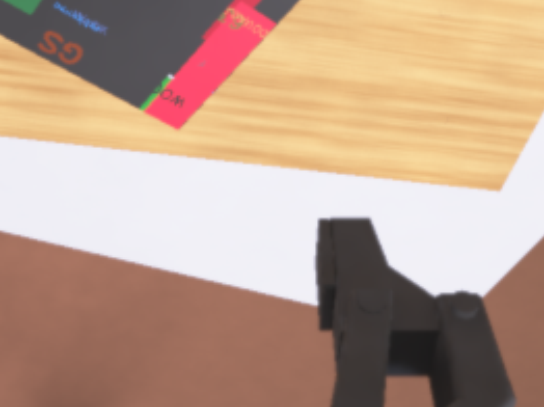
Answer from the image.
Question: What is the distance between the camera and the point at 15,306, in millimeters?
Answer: around 1762 millimeters

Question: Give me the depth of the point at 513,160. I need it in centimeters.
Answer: around 41.7 centimeters

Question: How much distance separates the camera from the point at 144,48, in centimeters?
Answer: around 34.0 centimeters

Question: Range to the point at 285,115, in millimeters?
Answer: around 387 millimeters

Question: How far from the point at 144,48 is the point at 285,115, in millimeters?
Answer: around 84 millimeters

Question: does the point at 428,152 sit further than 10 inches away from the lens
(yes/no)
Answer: yes

